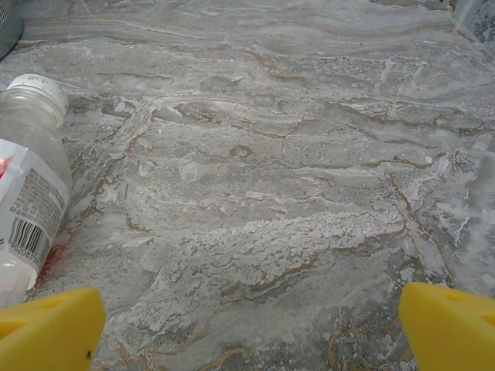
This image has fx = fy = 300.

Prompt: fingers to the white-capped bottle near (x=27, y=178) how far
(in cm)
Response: 11.3 centimetres.

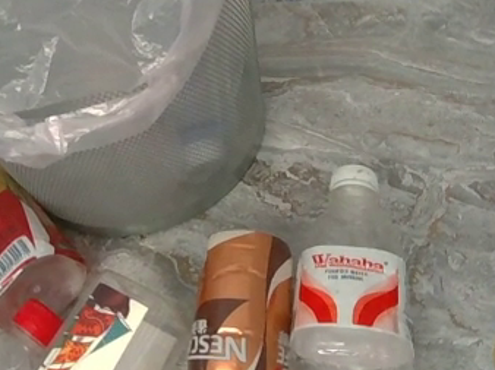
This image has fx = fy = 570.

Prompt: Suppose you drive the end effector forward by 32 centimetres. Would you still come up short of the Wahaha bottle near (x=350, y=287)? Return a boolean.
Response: False

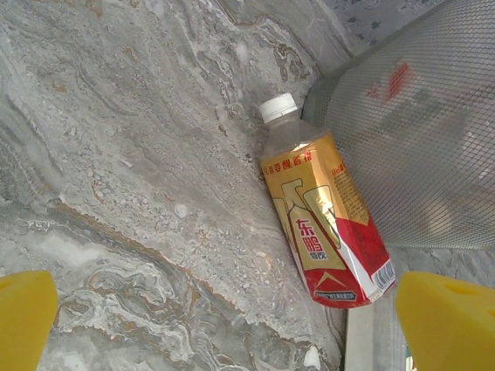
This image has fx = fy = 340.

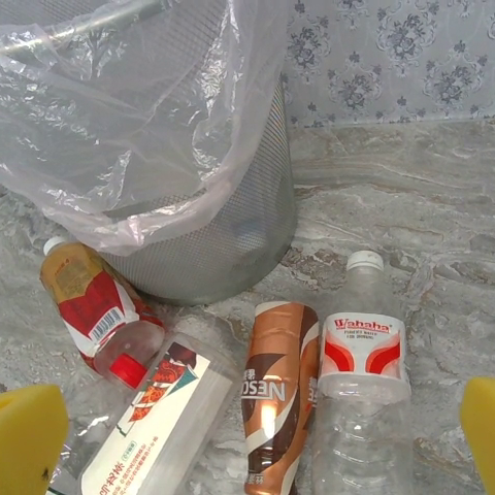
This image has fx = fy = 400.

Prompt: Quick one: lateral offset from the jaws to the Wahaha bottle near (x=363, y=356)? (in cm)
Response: 7.2 centimetres to the right.

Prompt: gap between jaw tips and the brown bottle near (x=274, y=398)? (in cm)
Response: 20.3 centimetres.

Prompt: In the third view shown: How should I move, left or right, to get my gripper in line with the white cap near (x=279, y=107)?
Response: Right.

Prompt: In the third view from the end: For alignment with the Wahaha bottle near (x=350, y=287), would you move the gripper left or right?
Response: Right.

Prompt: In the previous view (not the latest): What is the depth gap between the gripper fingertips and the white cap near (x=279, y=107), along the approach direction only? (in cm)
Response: 20.8 centimetres.

